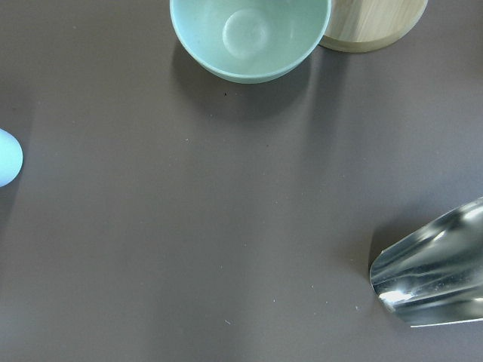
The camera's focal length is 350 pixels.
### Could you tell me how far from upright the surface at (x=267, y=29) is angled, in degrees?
81°

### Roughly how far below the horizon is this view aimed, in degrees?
84°

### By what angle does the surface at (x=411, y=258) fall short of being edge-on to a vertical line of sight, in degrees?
80°

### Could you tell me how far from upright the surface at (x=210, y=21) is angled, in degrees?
53°

